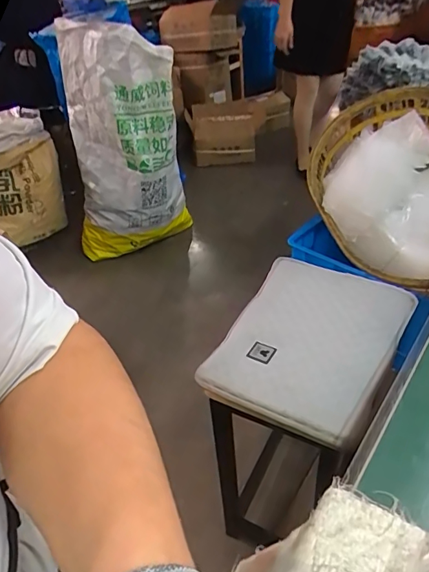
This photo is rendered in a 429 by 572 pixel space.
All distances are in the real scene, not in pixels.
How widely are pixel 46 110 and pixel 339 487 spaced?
2127 mm

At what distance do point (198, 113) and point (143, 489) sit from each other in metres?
2.489

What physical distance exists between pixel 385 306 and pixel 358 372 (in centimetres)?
16.2

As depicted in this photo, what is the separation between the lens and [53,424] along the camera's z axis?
0.829ft

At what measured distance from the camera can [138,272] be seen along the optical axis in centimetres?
190.7

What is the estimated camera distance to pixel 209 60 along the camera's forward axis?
2.595 meters

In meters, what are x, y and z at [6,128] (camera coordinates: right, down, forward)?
(-0.852, -0.646, 1.868)

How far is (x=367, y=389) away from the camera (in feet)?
2.127

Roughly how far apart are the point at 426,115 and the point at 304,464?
983 millimetres

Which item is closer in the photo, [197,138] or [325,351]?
[325,351]

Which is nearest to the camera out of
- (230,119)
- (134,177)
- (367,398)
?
(367,398)

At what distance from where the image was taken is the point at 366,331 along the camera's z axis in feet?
2.425

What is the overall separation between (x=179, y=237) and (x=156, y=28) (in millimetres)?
1413

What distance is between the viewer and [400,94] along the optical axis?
1.269 meters

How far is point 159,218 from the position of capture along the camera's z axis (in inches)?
67.82

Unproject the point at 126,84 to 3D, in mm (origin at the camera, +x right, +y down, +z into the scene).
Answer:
(-280, -639, 1449)

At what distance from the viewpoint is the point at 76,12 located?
145.5 centimetres

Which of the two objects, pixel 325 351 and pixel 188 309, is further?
pixel 188 309

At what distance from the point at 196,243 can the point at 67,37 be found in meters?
1.077

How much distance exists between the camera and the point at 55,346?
29.5cm

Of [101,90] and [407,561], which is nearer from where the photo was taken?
[407,561]

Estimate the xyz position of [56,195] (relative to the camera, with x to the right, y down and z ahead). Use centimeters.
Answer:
(-64.4, -37.0, 186.1)

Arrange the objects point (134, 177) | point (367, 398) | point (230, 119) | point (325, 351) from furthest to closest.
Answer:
point (230, 119), point (134, 177), point (325, 351), point (367, 398)
